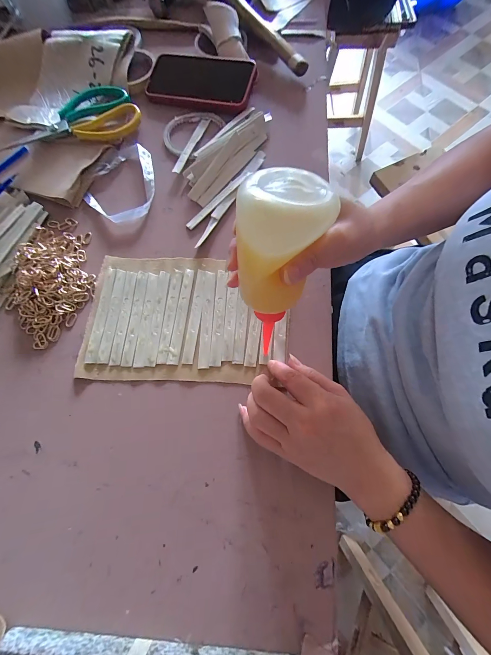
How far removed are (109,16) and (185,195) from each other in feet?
1.334

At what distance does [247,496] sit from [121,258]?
0.308 m

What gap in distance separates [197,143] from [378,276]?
0.314 metres

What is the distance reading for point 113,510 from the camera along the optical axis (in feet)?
0.840

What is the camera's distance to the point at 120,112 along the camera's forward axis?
0.401 m

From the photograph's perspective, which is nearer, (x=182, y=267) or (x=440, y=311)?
(x=440, y=311)

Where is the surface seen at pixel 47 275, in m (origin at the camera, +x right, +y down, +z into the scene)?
(-0.236, -0.062, 0.317)

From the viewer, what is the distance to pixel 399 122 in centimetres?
124.2

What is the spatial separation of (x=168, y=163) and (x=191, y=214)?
0.320 feet

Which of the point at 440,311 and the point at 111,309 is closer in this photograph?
the point at 440,311

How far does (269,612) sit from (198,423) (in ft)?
0.548

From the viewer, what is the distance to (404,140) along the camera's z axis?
3.996 feet

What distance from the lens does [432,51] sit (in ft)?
4.405

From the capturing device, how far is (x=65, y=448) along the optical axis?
27.6cm

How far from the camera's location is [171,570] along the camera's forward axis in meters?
0.242

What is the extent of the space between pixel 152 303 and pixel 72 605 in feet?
0.953

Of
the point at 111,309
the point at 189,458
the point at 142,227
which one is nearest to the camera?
the point at 189,458

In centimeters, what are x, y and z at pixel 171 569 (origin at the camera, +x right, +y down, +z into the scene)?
(-6.8, 22.0, 24.3)

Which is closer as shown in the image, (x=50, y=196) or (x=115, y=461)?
(x=115, y=461)

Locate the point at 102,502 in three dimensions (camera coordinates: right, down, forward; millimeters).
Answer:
(-139, 170, 259)

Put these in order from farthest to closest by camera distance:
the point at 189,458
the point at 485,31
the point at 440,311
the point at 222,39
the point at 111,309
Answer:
1. the point at 485,31
2. the point at 222,39
3. the point at 111,309
4. the point at 189,458
5. the point at 440,311

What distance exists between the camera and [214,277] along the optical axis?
0.325 metres

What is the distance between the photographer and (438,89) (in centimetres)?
128.7
